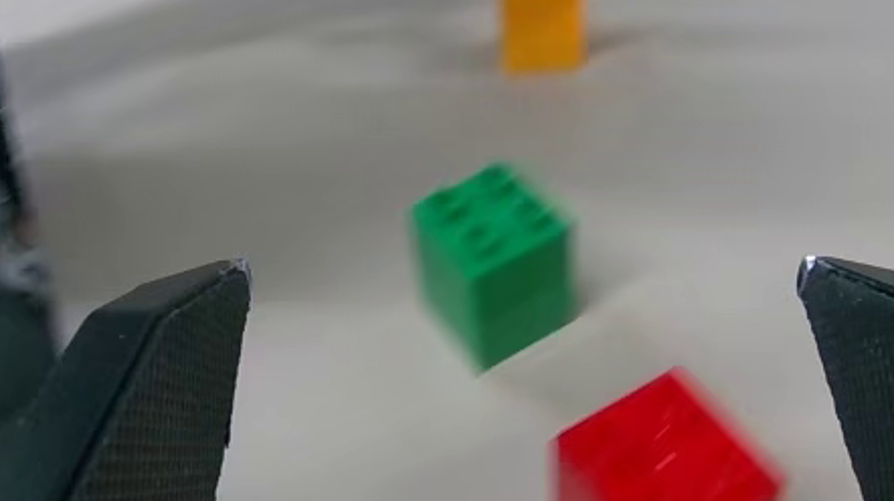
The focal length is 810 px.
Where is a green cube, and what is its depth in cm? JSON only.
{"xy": [498, 261], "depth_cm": 18.1}
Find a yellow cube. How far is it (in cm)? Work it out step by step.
Location: (541, 7)
Opposite edges: (498, 9), (585, 1)
Size in pixels = sqrt((585 - 498)**2 + (9 - 1)**2) = 87 px
Real size ~ 3.1 cm
Depth = focal length * real size / size in pixels = 810 * 3.1 / 87 = 28.9 cm
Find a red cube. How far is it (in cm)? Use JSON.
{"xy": [662, 499], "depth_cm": 13.3}
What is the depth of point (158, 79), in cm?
32.8
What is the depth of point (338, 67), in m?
0.32
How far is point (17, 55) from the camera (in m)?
0.36
